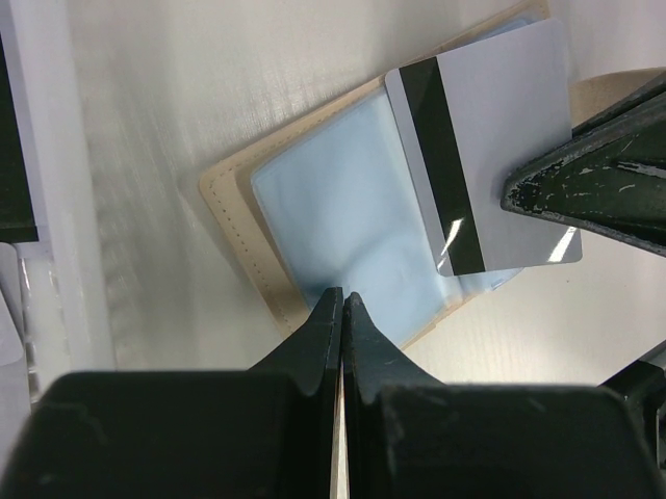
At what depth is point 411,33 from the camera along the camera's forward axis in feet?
0.475

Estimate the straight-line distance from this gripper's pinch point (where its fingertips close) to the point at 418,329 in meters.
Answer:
0.042

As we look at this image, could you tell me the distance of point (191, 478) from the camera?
1.14 inches

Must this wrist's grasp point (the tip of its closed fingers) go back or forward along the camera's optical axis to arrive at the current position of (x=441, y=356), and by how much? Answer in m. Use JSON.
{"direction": "forward", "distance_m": 0.035}

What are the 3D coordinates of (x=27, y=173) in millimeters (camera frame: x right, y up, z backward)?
(-82, 20, -106)

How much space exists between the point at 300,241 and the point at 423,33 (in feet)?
0.288

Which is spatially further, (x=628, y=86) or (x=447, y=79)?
(x=628, y=86)

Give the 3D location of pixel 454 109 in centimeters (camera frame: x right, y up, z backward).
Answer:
(4.0, 4.9, -14.0)

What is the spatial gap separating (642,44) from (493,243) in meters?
0.139

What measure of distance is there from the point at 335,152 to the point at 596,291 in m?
0.177

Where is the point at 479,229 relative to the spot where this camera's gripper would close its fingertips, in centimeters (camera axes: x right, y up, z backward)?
(5.2, 2.7, -0.4)

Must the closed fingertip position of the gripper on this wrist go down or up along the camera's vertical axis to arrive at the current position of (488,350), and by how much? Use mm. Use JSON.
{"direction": "down", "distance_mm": 30}

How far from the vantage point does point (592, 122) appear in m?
0.127

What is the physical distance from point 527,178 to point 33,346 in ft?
0.529

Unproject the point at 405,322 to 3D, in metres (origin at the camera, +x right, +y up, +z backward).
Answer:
(0.027, -0.030, -0.166)

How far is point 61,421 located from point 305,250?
112mm

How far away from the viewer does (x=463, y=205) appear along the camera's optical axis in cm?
15.1

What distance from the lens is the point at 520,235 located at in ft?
0.497

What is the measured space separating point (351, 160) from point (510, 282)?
0.104m

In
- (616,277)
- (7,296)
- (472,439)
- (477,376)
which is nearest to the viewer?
(472,439)

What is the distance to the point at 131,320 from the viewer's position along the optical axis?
12.6cm

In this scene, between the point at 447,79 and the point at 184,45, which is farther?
the point at 447,79

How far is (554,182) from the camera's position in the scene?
0.132 m

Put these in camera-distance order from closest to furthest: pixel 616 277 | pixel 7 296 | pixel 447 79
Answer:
1. pixel 7 296
2. pixel 447 79
3. pixel 616 277

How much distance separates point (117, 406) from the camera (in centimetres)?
3.2

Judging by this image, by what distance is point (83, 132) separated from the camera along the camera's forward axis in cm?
11.1

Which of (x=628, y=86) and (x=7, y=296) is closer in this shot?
(x=7, y=296)
